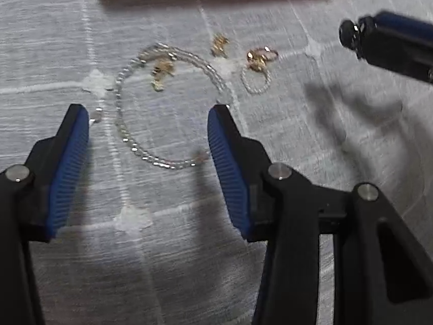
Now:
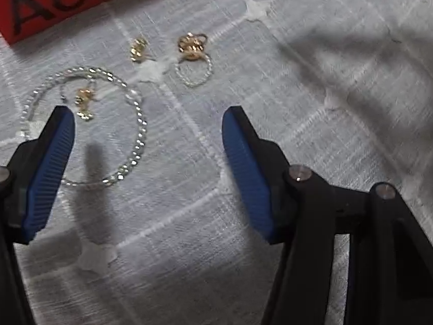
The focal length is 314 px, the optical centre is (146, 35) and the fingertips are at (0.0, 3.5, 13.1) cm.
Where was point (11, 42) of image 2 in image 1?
out of view
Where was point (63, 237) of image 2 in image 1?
[106, 193]
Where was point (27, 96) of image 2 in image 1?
[103, 48]
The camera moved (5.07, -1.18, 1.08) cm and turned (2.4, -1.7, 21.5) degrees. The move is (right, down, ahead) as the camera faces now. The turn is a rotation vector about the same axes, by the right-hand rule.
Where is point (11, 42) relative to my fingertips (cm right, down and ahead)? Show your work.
Same point in image 1: out of view, so can't triangulate
Depth by eye ≈ 17.3 cm
Right of the camera ≈ -7.9 cm
Down from the camera ≈ 0.4 cm
From the fingertips = (right, down, depth) − fingertips = (-7.9, 0.4, 17.3) − (0.0, 3.5, 13.1) = (-7.9, -3.1, 4.2) cm
Would closing now pinch that exact spot? no
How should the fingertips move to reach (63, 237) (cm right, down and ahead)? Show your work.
Same point in image 1: (106, 193)
Lens distortion: too large to triangulate
Depth by eye ≈ 11.5 cm
Right of the camera ≈ -3.7 cm
Down from the camera ≈ 9.0 cm
From the fingertips = (right, down, depth) − fingertips = (-3.7, 9.0, 11.5) − (0.0, 3.5, 13.1) = (-3.7, 5.5, -1.6) cm
Would closing now pinch that exact spot? no
